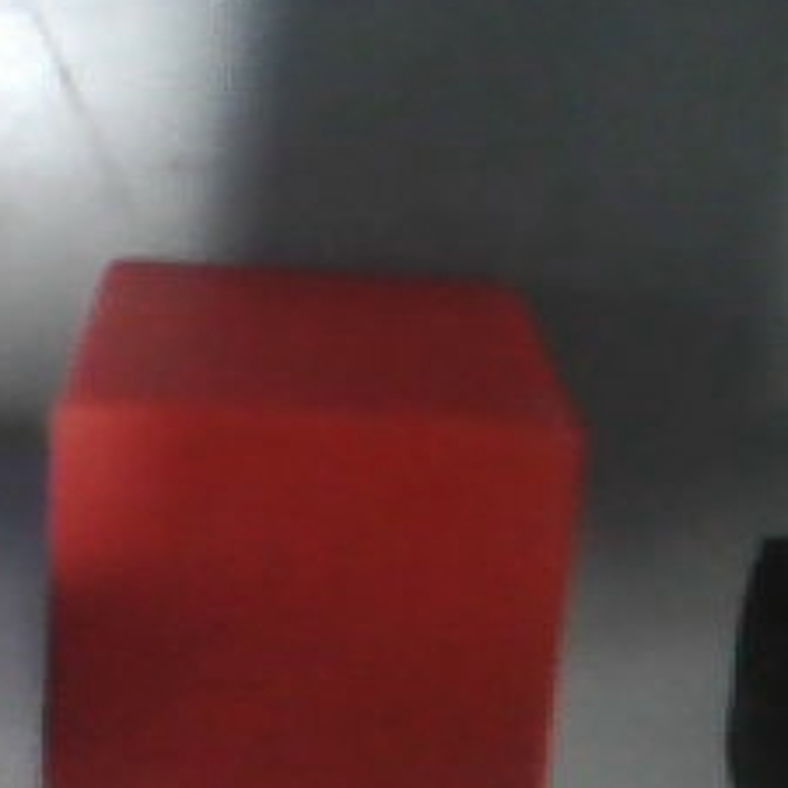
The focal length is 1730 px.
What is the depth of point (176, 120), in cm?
14.9
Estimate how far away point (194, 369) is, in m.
0.122
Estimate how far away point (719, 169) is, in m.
0.149
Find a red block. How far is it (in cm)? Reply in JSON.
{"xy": [313, 471], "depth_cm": 11.5}
